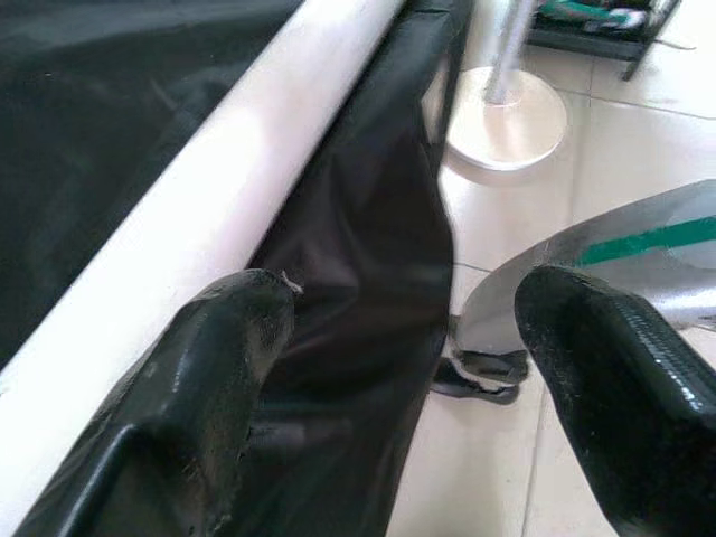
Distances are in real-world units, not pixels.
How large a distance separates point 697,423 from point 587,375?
19mm

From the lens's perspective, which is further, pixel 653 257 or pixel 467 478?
pixel 467 478

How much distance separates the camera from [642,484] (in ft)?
0.21

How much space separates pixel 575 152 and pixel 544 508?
0.68 meters

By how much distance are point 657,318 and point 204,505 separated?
73 mm

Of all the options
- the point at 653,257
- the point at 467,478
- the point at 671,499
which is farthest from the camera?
the point at 467,478

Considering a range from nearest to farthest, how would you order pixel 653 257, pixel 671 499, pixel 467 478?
pixel 671 499, pixel 653 257, pixel 467 478

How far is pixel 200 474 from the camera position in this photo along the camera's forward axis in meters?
0.06

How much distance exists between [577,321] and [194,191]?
120 mm

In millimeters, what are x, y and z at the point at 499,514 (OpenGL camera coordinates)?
(224, -398, -730)

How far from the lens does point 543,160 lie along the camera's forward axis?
3.080ft

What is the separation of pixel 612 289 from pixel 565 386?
20mm

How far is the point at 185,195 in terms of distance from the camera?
5.79 inches

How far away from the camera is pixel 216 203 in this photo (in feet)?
0.49

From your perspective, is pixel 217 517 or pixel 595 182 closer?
pixel 217 517

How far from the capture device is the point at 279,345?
0.10 meters

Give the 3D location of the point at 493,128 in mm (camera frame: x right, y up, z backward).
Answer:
(274, 288, -933)

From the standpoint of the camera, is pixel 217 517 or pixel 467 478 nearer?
pixel 217 517

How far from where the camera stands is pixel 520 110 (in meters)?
0.94

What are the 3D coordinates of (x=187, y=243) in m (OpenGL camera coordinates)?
(-0.053, 0.008, -0.140)

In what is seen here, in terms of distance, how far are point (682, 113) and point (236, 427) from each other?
119.0cm

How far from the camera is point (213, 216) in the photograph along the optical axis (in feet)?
0.48

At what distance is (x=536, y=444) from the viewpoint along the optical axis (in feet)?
2.51
